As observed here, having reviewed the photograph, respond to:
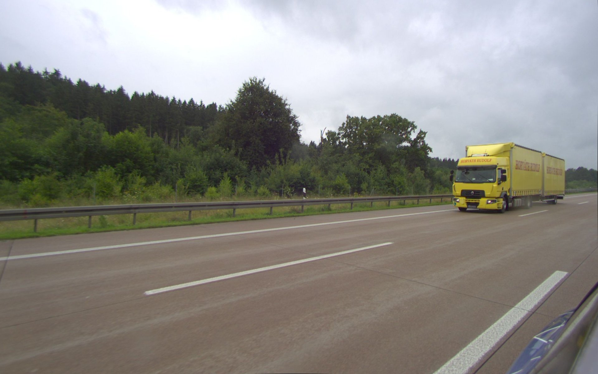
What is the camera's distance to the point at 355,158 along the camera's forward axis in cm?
5316

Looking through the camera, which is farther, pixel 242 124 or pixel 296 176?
pixel 242 124

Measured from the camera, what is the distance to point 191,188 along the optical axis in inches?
1202

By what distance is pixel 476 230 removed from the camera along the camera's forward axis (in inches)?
396

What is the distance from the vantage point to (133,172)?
2932cm

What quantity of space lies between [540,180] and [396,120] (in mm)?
35352

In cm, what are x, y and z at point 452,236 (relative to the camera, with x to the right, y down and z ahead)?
(454, 147, 890)

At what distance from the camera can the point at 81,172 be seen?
2529 cm

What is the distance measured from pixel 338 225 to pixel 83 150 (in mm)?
25836

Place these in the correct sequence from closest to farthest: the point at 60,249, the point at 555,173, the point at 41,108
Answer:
the point at 60,249 → the point at 555,173 → the point at 41,108

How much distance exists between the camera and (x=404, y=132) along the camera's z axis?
6171 cm

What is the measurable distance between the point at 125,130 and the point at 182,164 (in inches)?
256

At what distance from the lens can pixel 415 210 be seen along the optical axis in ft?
59.0

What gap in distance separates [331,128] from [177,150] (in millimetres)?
36961

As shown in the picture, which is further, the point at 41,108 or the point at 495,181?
the point at 41,108

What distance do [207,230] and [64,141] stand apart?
25.5 meters

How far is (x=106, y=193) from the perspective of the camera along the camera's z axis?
24333mm

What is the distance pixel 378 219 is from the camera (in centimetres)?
1312

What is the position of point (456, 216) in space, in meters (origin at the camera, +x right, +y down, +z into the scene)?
(7.50, 1.48, 14.37)

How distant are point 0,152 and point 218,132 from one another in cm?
2496

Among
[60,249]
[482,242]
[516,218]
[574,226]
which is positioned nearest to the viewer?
[60,249]

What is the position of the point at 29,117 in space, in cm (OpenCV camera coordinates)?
(-4820, -1156, 5620)

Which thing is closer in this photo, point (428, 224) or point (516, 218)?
point (428, 224)
